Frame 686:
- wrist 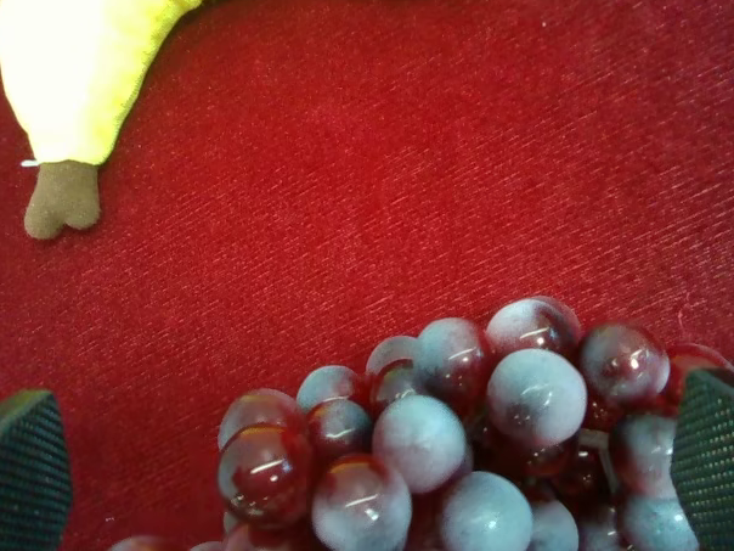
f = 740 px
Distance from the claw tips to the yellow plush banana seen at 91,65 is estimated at 7 inches.
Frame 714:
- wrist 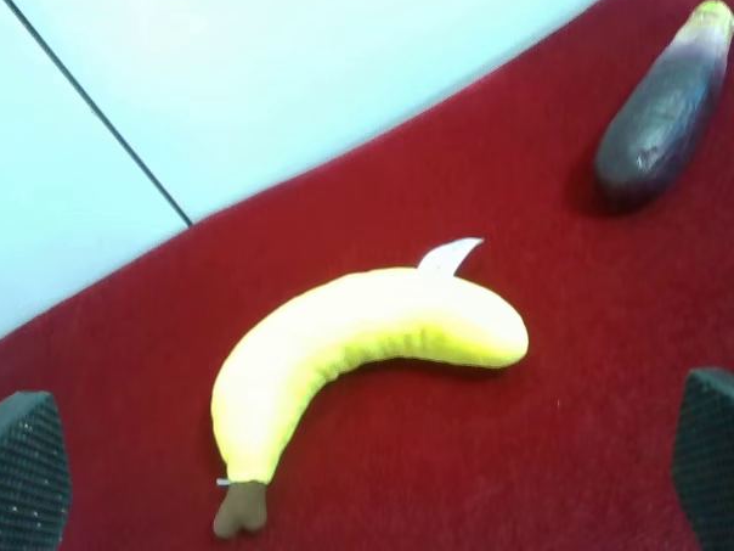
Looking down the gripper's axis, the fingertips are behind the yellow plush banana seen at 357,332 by 9 inches.
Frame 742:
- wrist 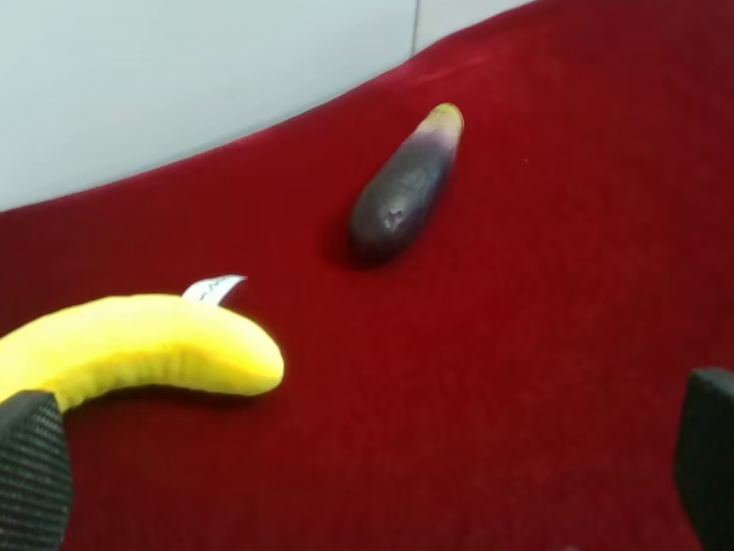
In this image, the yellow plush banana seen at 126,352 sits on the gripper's left.
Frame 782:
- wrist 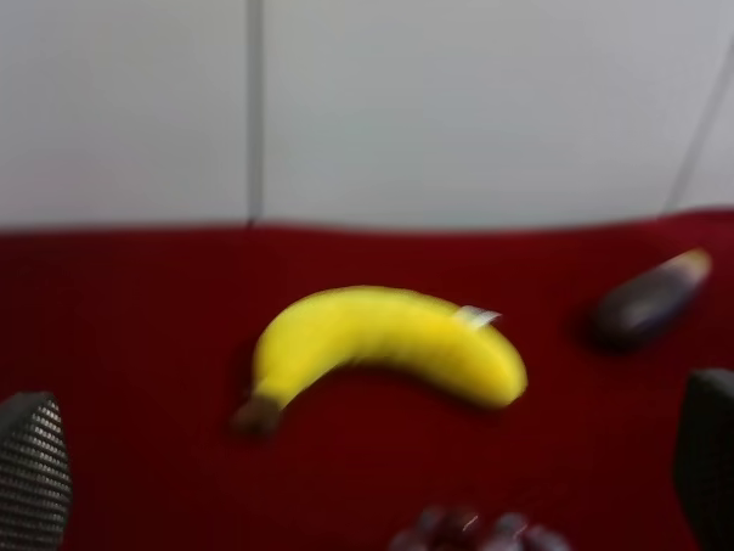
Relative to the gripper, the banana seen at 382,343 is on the right.
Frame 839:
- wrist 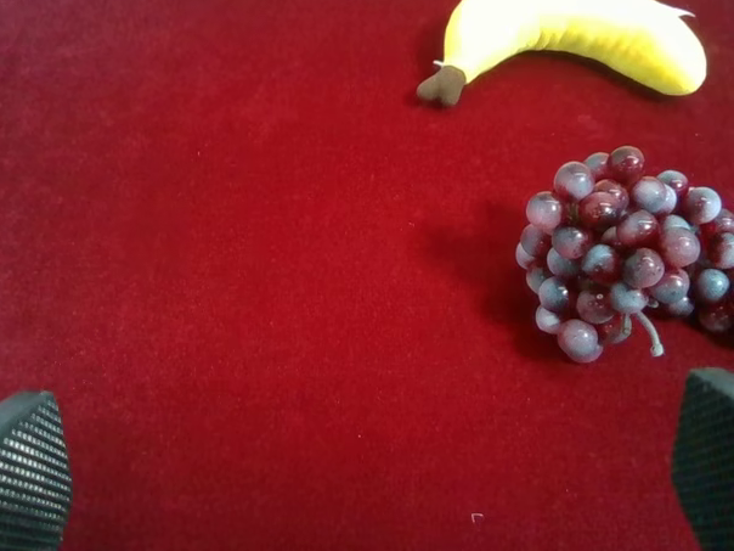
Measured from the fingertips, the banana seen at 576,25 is 17 inches away.
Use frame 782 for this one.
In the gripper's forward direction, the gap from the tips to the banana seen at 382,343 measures 12 inches.
